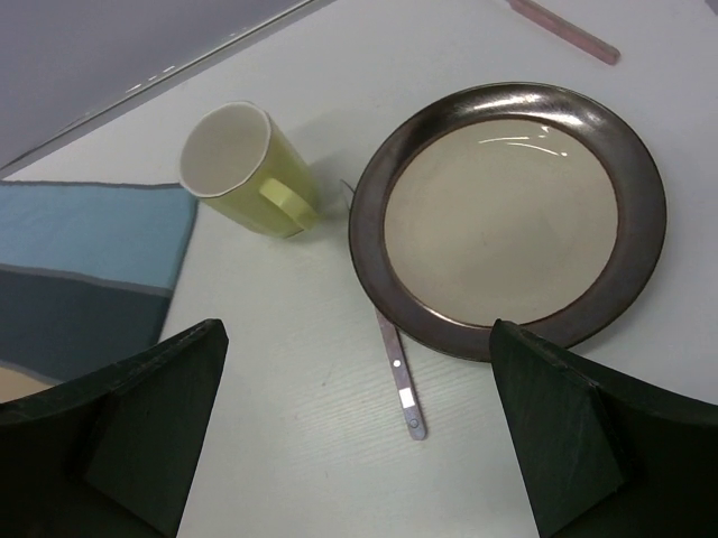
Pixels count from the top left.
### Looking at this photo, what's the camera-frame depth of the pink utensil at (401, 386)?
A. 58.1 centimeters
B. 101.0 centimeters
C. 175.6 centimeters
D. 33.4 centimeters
D.

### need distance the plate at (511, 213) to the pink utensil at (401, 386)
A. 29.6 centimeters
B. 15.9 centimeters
B.

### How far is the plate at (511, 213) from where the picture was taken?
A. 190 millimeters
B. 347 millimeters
B.

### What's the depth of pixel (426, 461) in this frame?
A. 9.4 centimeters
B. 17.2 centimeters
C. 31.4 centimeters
C.

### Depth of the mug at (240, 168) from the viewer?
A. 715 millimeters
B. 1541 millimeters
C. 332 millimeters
C.

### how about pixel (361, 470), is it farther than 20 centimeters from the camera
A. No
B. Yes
B.

